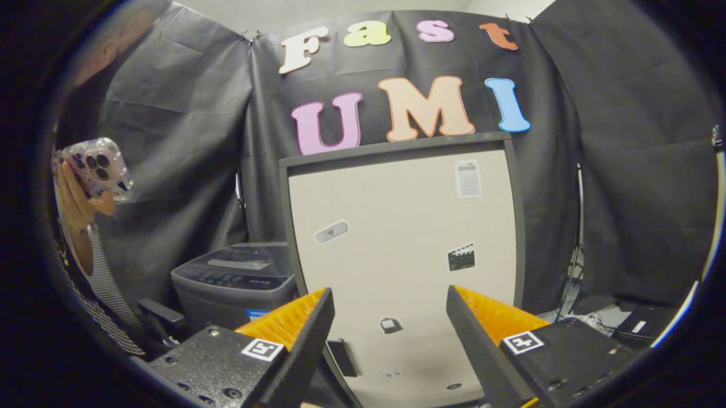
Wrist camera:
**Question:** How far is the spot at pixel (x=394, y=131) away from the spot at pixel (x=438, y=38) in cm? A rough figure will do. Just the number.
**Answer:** 54

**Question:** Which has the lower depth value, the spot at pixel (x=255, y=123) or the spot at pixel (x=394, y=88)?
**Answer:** spot at pixel (x=394, y=88)

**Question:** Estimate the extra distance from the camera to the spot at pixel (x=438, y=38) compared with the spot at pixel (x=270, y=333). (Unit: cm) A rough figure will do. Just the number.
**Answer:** 58

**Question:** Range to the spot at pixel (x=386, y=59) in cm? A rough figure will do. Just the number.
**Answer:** 71

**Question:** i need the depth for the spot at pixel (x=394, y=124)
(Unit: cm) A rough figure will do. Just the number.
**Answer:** 70

